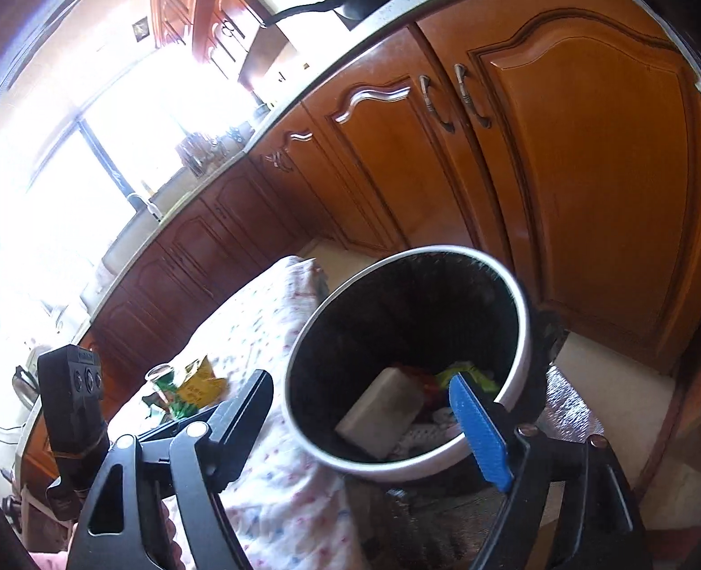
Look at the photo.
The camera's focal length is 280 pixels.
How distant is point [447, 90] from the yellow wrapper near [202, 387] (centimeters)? 57.9
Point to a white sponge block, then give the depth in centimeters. [382, 412], 23.1 centimeters
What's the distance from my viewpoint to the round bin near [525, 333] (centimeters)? 13.6
